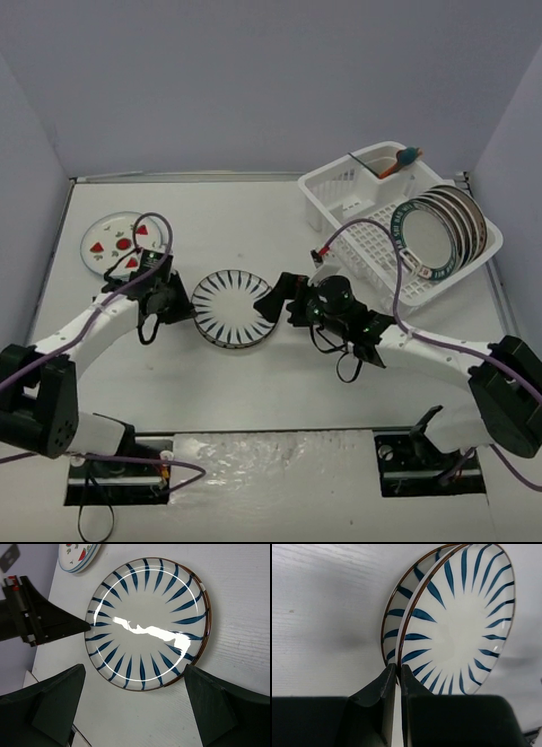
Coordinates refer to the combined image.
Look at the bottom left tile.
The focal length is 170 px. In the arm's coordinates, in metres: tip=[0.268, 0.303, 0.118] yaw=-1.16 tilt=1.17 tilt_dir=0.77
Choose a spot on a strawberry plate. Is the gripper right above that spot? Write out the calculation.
Strawberry plate: at (78, 556)
Where the gripper would land: (179, 670)
Gap right in the image: about -0.268 m
Gap up in the image: about 0.303 m
Image right, in the arm's axes = (cos(yaw), sin(yaw)) = (cos(-1.16), sin(-1.16)) = (0.399, -0.917)
Image up, in the arm's axes = (-sin(yaw), cos(yaw)) = (0.917, 0.399)
Move = gap right * image right + gap up * image up = -0.268 * (0.399, -0.917) + 0.303 * (0.917, 0.399) = (0.171, 0.367) m
Goal = tip + move = (0.268, 0.303) + (0.171, 0.367) = (0.439, 0.670) m
Length of the move = sqrt(0.171^2 + 0.367^2) = 0.405 m
Lined up (within 0.02 m)? 0.405 >= 0.02, so no
